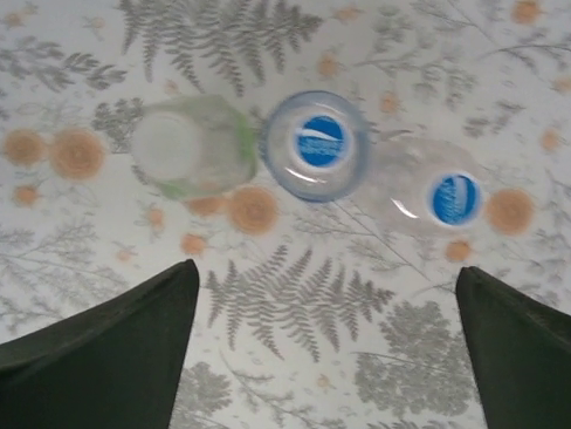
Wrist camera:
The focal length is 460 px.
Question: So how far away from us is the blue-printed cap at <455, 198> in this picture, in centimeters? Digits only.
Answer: 22.1

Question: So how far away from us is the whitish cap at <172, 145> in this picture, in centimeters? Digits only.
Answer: 21.6

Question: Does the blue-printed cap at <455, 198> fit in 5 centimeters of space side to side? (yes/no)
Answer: Yes

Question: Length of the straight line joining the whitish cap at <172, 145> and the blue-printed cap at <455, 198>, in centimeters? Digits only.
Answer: 13.7

